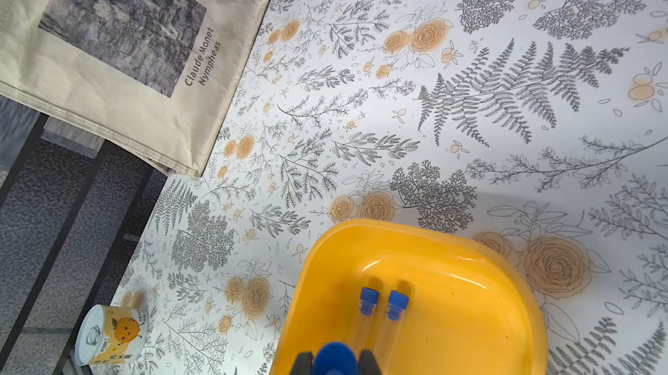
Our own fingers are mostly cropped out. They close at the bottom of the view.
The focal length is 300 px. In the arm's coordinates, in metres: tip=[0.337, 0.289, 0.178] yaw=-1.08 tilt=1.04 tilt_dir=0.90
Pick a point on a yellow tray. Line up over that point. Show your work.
Yellow tray: pixel (467, 367)
Spot straight below the gripper: (332, 368)
Error right in the picture ≈ 0.007 m
Error up in the picture ≈ -0.002 m
Picture right, in the arm's axes = (cos(yaw), sin(yaw)) = (cos(-1.08), sin(-1.08)) = (0.471, -0.882)
Picture up, in the arm's axes = (-sin(yaw), cos(yaw)) = (0.882, 0.471)
Move = error right × picture right + error up × picture up = 0.007 × (0.471, -0.882) + (-0.002) × (0.882, 0.471) = (0.002, -0.007) m
New position = tip + move = (0.337, 0.289) + (0.002, -0.007) = (0.339, 0.282) m
Length of the move = √(0.002² + (-0.007)²) = 0.007 m
Already lined up (within 0.02 m)? 0.007 < 0.02, so yes
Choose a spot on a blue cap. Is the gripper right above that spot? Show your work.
Blue cap: pixel (333, 367)
Spot straight below the gripper: (332, 368)
Error right in the picture ≈ 0.005 m
Error up in the picture ≈ 0.001 m
Picture right, in the arm's axes = (cos(yaw), sin(yaw)) = (cos(-1.08), sin(-1.08)) = (0.471, -0.882)
Picture up, in the arm's axes = (-sin(yaw), cos(yaw)) = (0.882, 0.471)
Move = error right × picture right + error up × picture up = 0.005 × (0.471, -0.882) + 0.001 × (0.882, 0.471) = (0.003, -0.004) m
New position = tip + move = (0.337, 0.289) + (0.003, -0.004) = (0.340, 0.285) m
Length of the move = √(0.003² + (-0.004)²) = 0.005 m
Lined up (within 0.02 m)? 0.005 < 0.02, so yes
